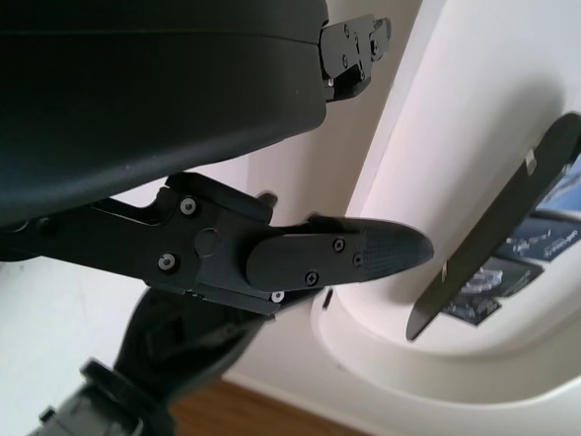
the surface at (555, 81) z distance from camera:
47.4cm
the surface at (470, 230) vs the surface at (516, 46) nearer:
the surface at (516, 46)
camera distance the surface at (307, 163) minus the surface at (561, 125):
13.1cm
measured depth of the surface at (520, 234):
56.9cm
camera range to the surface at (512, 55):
46.5cm
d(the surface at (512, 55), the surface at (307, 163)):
31.1cm
